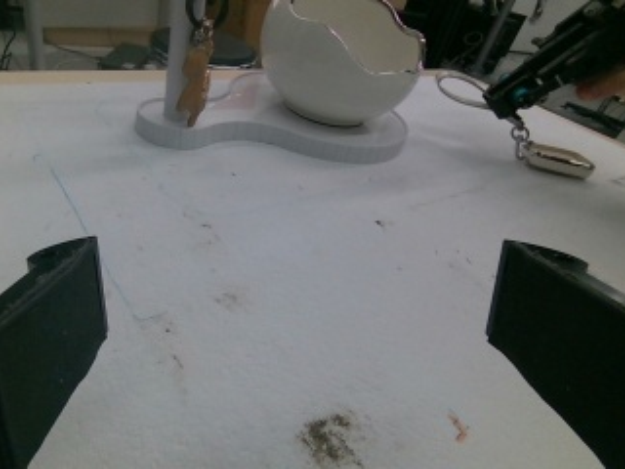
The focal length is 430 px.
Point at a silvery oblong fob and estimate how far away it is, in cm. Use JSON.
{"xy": [557, 161], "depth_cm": 40.4}
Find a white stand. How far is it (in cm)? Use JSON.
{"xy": [247, 114], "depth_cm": 33.5}
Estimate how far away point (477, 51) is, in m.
3.380
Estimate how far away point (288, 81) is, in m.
0.328
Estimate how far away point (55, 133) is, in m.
0.282
